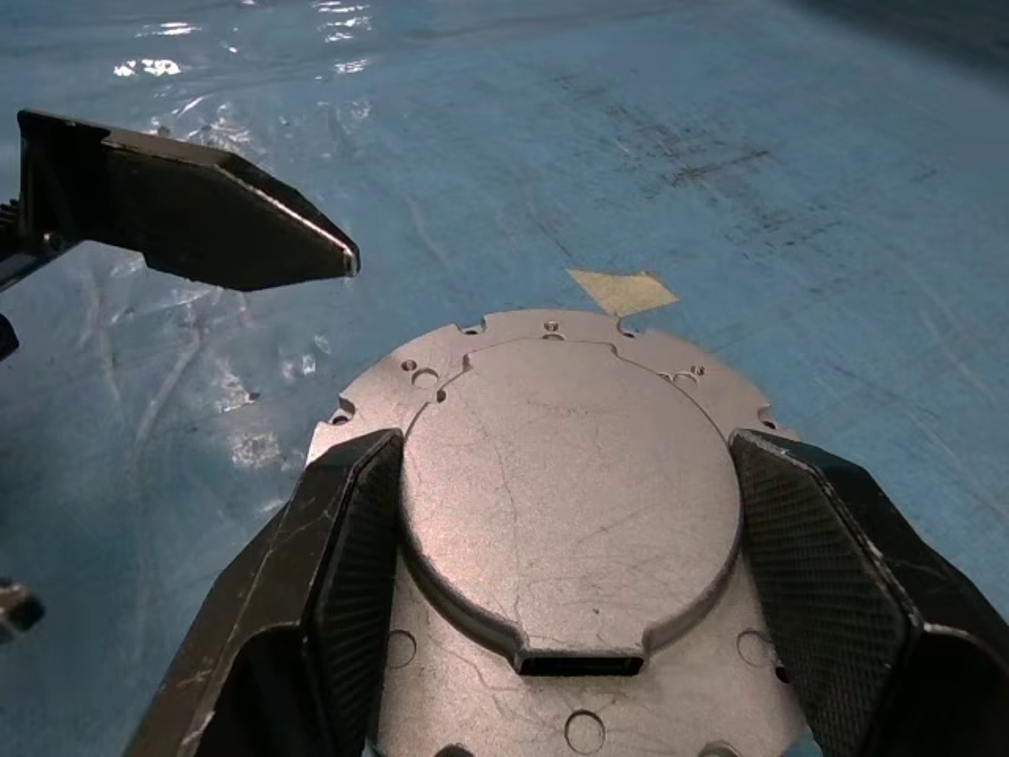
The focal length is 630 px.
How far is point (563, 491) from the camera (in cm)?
9.5
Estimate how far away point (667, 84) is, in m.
0.312
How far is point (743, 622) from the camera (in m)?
0.087
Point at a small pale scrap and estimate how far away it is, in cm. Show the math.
Location: (621, 295)
Endpoints: (587, 292), (677, 297)
Apparent size = √((677 - 587)² + (297 - 292)²) = 90 px
True size ≈ 2.9 cm
Depth = focal length × true size / apparent size = 630 × 2.9 / 90 = 20.3 cm
